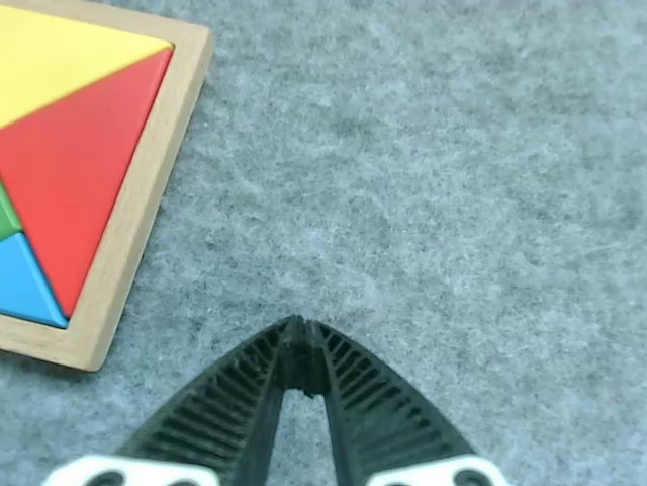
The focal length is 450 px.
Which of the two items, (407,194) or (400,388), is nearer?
(400,388)

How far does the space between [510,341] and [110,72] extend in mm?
160

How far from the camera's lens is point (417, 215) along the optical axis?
0.511 feet

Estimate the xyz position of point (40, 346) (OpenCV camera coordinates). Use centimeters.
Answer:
(-8.7, 3.0, 13.5)

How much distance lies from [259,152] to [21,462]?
120mm

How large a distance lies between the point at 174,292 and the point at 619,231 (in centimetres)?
15.1

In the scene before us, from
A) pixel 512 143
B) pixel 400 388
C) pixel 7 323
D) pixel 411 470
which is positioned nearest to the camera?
pixel 411 470

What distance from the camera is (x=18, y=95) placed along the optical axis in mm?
152

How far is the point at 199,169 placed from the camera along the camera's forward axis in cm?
15.9

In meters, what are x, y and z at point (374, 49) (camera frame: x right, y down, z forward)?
(0.015, -0.072, 0.171)

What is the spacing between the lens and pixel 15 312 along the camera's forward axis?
0.446 ft

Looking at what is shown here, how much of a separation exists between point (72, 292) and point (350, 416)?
9.8 cm

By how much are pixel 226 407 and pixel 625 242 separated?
14.0 cm

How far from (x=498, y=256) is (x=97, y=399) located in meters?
0.135

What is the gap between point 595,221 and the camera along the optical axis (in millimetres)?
157

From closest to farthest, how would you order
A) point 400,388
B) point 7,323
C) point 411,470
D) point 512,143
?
point 411,470, point 400,388, point 7,323, point 512,143

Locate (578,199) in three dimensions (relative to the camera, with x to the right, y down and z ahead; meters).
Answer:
(0.084, -0.015, 0.159)

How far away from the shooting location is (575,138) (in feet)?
0.538

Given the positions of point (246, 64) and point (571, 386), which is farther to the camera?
point (246, 64)

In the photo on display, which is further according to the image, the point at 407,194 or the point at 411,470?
the point at 407,194

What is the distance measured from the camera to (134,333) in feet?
0.475

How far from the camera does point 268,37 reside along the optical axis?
17.1 cm

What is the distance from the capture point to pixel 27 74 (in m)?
0.154
